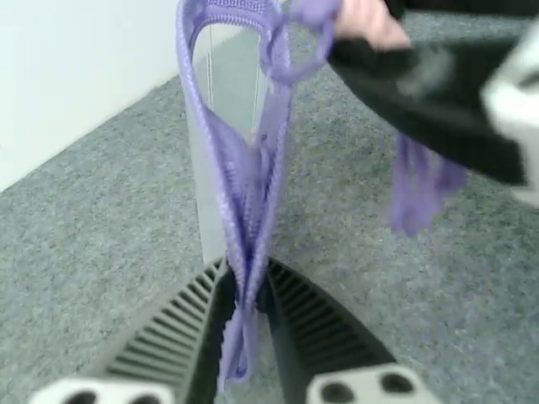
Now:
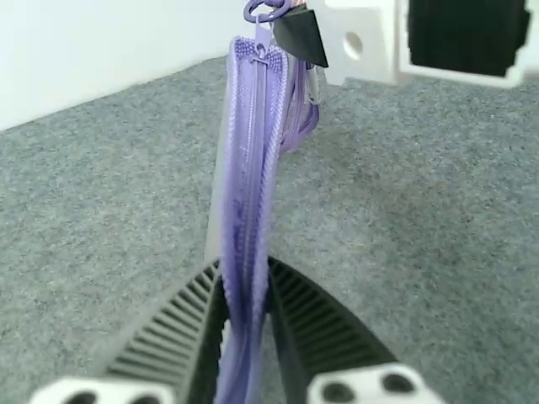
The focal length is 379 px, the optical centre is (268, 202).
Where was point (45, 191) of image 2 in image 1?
[90, 218]
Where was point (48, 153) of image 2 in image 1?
[85, 179]
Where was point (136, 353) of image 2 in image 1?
on the gripper
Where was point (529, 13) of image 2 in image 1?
out of view
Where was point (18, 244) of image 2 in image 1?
[74, 277]
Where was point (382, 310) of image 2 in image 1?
[471, 281]
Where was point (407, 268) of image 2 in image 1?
[491, 226]
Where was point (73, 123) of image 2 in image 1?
[103, 142]
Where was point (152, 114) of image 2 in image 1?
[177, 115]
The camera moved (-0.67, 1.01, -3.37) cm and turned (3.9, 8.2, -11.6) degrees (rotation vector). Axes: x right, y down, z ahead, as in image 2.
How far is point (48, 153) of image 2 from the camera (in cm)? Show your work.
Same point in image 1: (85, 179)
Lens distortion: small
Corrected for the turn = (85, 179) rotated by (-3.9, -8.2, 11.6) degrees = (21, 159)
Parallax in x = 21 - 48 = -27 px
Pixels from centre = 21 - 268 = -247 px
Depth = (focal length * move right - pixels from centre * move ahead) / parallax = (379 * (-0.67) - (-247) * (-3.37)) / (-27) = (-253.93 - 832.39) / (-27) = -1086.32 / (-27) = 40.2 cm
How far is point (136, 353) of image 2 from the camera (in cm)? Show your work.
Same point in image 1: it moves with the camera, so can't triangulate
Estimated depth: about 8.5 cm
